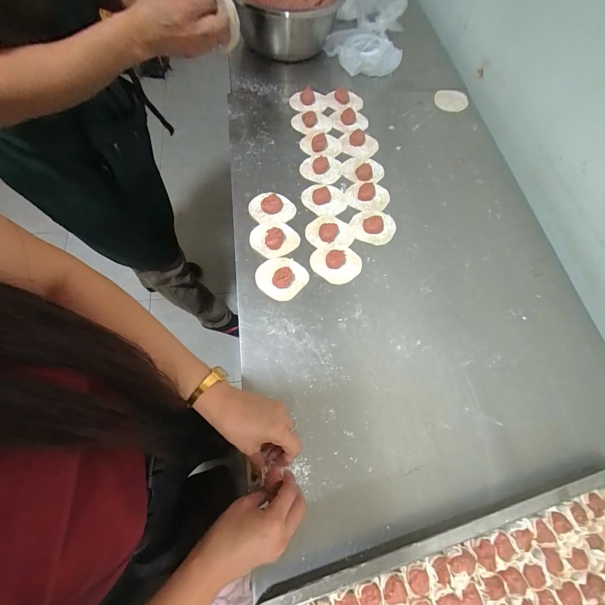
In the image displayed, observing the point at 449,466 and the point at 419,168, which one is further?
the point at 419,168

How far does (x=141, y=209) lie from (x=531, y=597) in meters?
0.900

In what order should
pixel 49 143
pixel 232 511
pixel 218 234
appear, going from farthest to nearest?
pixel 218 234 → pixel 49 143 → pixel 232 511

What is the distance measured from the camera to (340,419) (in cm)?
45.0

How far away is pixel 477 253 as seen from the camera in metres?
0.577

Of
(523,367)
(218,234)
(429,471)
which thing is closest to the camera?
(429,471)

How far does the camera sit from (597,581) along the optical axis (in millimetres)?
363

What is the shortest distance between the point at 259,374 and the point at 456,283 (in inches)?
14.63

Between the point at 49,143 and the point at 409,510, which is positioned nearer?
the point at 409,510

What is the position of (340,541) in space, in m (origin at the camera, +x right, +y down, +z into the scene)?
(0.048, 0.301, 0.393)

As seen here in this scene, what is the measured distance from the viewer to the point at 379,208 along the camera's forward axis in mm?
612

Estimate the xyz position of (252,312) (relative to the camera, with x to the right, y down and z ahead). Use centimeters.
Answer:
(-8.2, 1.6, 51.3)

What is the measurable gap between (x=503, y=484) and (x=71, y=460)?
511 millimetres

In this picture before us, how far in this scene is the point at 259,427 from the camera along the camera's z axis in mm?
366

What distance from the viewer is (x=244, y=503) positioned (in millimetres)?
346

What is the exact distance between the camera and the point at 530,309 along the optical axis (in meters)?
0.539

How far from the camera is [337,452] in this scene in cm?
43.3

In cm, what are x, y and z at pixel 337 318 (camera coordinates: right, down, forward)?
(5.7, 2.7, 51.5)

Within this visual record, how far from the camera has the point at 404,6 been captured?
76.5 cm

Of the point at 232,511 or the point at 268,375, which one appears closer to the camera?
the point at 232,511

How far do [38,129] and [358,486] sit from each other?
0.767 meters

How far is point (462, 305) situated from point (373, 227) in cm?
20.9

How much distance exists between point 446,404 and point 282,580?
0.313 m
